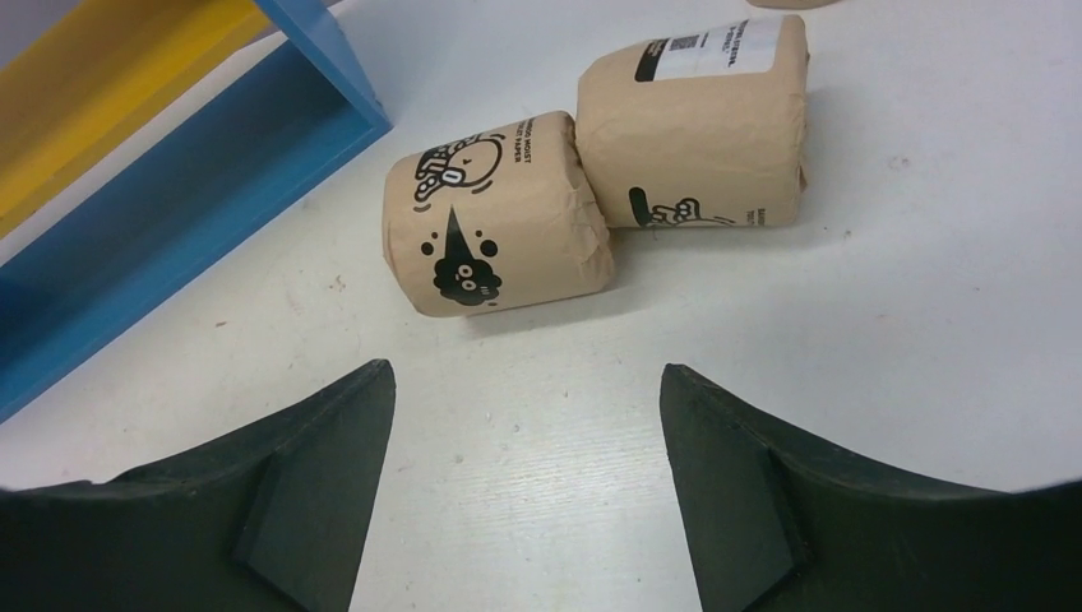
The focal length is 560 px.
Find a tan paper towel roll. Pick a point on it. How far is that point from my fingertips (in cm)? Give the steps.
Where the fingertips would meet: at (525, 373), depth ≈ 14.9 cm
Tan paper towel roll: at (494, 223), depth ≈ 29.6 cm
Forward = object depth - fingertip depth = 29.6 - 14.9 = 14.7 cm
Right of the fingertips ≈ -2.0 cm
Down from the fingertips ≈ -6.2 cm
Total distance = √(forward² + right² + down²) = √(14.7² + (-2.0)² + (-6.2)²) = 16.1 cm
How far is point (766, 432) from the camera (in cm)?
9.4
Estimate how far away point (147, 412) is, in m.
0.477
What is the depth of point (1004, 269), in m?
0.283
